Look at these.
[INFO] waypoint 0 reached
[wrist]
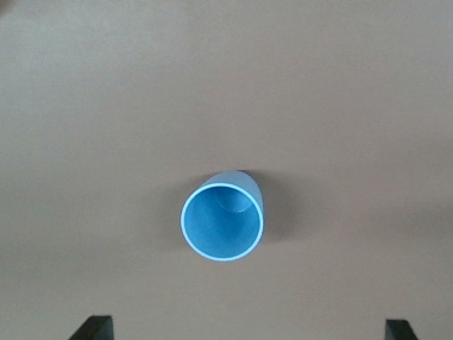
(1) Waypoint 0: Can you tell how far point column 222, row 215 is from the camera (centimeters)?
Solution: 52.4
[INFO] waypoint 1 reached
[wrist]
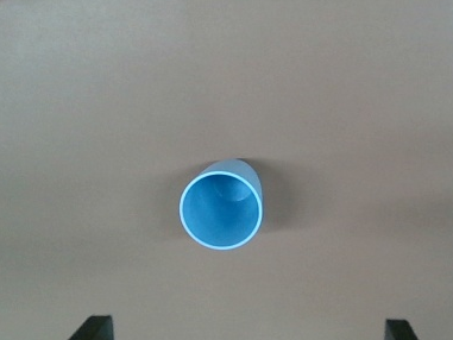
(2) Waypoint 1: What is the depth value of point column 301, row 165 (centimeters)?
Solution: 52.3
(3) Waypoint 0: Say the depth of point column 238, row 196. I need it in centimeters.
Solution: 53.6
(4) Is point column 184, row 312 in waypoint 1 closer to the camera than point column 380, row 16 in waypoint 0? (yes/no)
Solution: no
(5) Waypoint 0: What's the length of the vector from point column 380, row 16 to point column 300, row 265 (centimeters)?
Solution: 30.1
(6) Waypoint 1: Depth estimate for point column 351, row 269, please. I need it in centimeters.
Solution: 54.7
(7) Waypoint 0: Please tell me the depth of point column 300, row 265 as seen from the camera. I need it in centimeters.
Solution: 55.3
